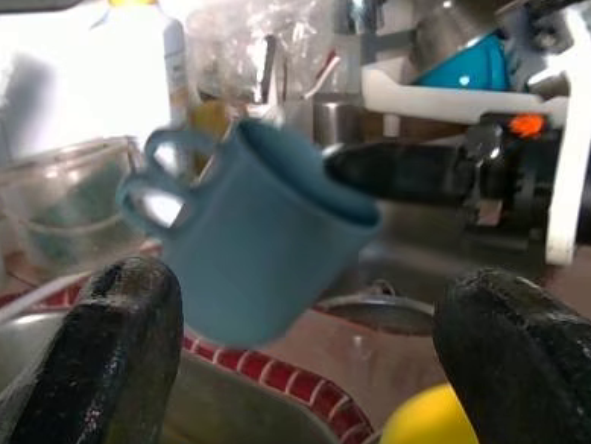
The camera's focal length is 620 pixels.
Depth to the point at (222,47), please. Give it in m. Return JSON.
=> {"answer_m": 0.639}
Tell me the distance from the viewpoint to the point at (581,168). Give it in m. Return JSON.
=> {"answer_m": 0.246}
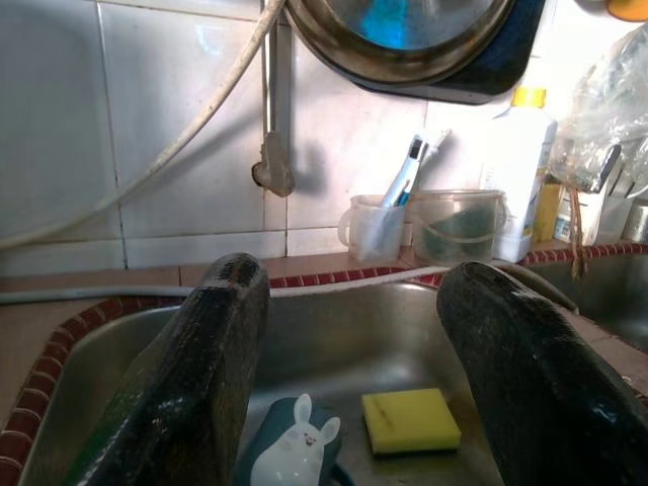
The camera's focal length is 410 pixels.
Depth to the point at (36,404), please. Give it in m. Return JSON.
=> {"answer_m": 0.272}
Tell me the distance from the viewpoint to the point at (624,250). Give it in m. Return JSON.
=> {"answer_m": 0.676}
